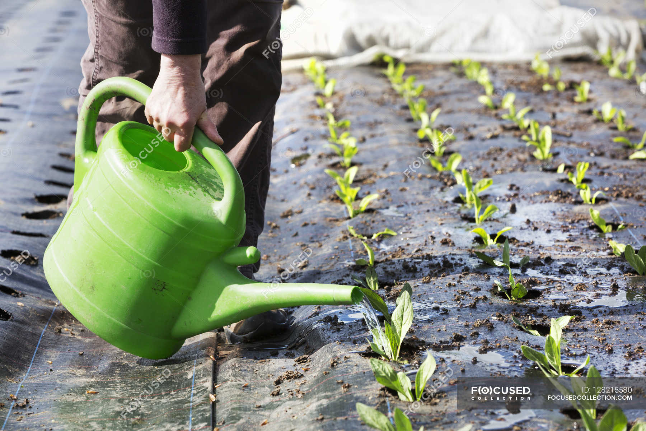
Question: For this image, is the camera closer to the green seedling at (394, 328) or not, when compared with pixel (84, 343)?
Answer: yes

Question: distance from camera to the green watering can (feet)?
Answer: 3.9

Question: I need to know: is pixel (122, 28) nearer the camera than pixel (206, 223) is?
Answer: no

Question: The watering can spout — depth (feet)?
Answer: 4.0

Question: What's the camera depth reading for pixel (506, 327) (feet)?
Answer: 4.3

